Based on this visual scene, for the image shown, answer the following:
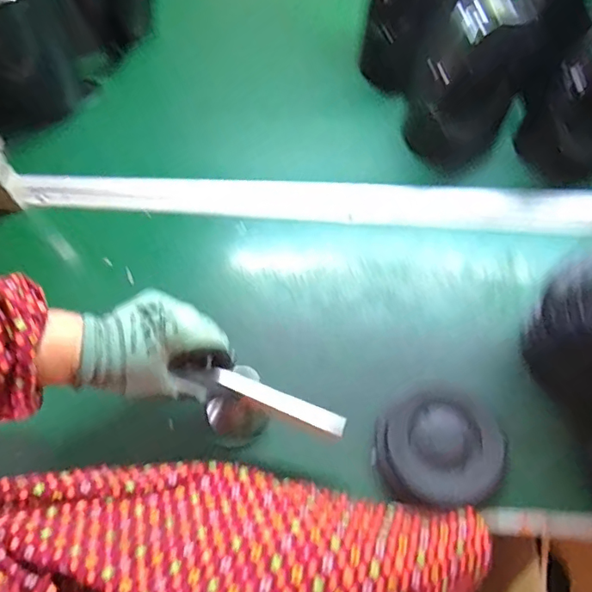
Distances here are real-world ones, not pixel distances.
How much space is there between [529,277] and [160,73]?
22.14 inches

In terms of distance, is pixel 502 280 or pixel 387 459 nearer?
pixel 387 459

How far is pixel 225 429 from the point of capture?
0.496 m

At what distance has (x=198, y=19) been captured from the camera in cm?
72.9

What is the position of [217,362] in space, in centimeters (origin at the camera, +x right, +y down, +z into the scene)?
(-7.3, 6.2, 47.0)

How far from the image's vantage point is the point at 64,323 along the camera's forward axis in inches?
16.28

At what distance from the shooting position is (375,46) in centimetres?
67.8

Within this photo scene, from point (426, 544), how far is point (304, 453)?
0.152m

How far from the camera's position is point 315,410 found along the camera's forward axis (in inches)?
18.04

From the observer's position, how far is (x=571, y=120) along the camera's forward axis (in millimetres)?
619

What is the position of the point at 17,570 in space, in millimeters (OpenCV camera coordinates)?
(-191, 188, 349)

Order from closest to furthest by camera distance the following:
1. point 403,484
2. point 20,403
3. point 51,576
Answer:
point 51,576, point 20,403, point 403,484

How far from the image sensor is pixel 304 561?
347 mm

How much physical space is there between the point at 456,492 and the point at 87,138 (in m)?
0.637

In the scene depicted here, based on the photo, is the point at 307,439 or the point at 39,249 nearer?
the point at 307,439

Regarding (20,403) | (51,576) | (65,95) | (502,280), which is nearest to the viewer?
(51,576)

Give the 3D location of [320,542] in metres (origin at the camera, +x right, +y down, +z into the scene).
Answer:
(0.017, 0.175, 0.360)

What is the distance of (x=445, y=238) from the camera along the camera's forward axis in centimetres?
61.0

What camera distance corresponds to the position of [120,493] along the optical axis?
16.55 inches

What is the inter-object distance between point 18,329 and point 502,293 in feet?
1.593

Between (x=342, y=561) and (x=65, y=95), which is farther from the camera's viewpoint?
(x=65, y=95)

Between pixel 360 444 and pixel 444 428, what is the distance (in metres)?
0.081

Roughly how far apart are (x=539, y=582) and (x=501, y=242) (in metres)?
0.361
